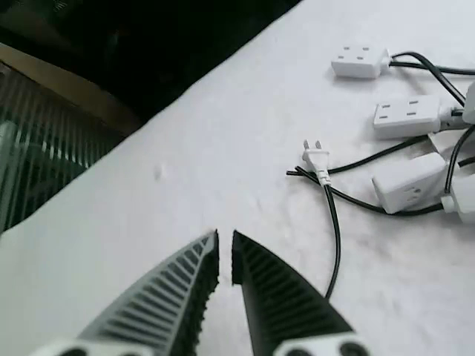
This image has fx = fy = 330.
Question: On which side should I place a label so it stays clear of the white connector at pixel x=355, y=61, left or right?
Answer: Left.

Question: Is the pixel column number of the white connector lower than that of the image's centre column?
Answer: No.

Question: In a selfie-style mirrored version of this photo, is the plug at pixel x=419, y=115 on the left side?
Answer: Yes.

